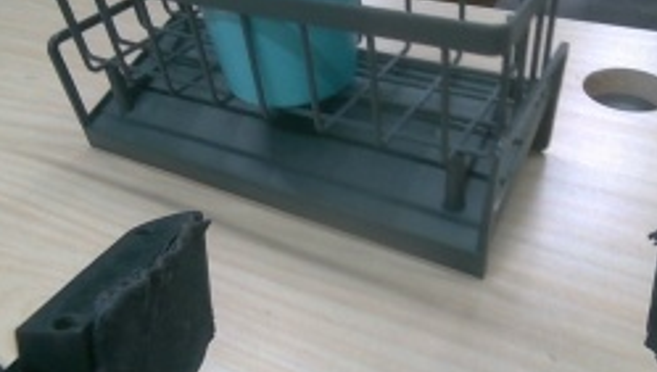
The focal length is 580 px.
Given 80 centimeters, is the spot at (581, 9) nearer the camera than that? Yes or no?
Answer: No.
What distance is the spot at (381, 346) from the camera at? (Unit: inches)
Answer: 8 inches.
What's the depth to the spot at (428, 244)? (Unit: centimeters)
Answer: 23 centimeters.
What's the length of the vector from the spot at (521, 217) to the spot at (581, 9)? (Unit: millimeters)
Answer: 1859 millimeters.
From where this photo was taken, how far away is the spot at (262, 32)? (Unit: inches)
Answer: 9 inches.
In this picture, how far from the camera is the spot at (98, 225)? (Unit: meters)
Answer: 0.28 meters.
